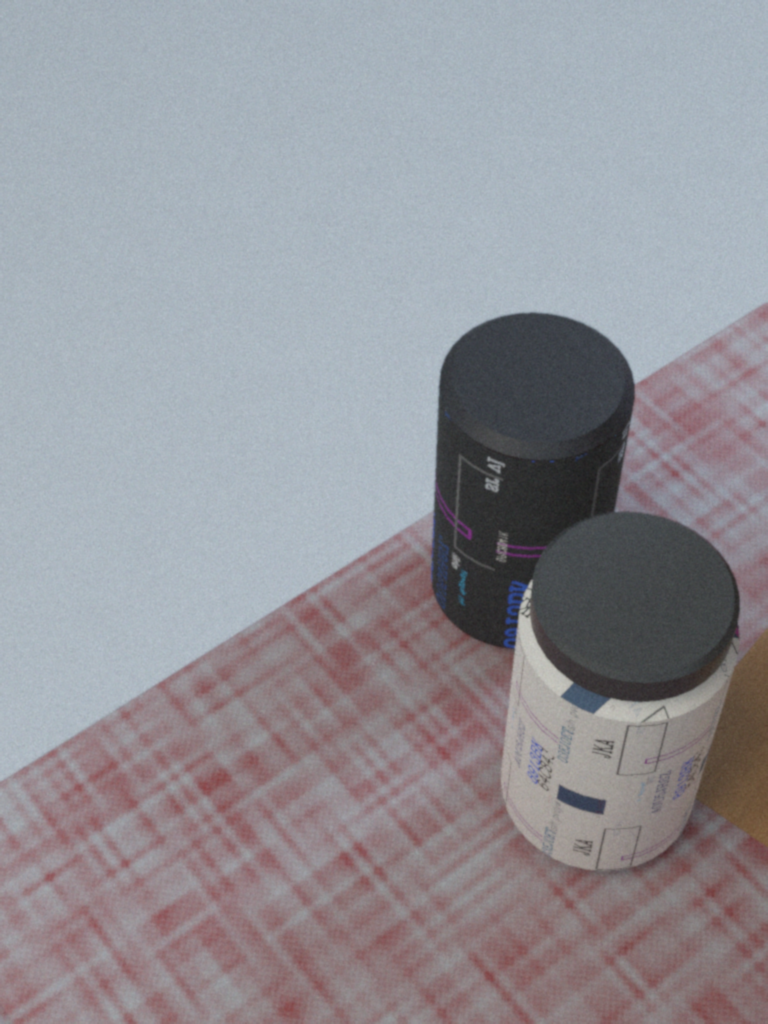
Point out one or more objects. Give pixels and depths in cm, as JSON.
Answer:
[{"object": "can", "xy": [521, 458], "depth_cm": 57.7}]

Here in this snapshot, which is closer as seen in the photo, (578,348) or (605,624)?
(605,624)

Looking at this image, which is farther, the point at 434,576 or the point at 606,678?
the point at 434,576

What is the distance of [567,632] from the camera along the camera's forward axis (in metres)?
0.525

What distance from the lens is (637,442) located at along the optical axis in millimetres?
733

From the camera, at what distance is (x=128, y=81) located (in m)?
2.322

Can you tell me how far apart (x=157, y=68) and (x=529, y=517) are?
73.51 inches

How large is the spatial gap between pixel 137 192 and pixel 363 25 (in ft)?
1.414

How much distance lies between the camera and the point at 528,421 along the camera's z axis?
0.581 m

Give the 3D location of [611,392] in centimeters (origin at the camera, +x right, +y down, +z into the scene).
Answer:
(7.6, -4.0, 58.8)

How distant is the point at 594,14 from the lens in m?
2.410

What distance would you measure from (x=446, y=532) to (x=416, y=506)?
4.148 feet

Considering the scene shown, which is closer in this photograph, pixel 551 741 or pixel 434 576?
pixel 551 741

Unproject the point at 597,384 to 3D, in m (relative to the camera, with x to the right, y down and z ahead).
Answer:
(0.071, -0.043, 0.590)

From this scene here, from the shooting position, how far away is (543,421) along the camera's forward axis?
581 mm

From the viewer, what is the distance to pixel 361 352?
6.675 feet

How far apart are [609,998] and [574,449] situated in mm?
183

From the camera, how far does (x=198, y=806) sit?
631 mm
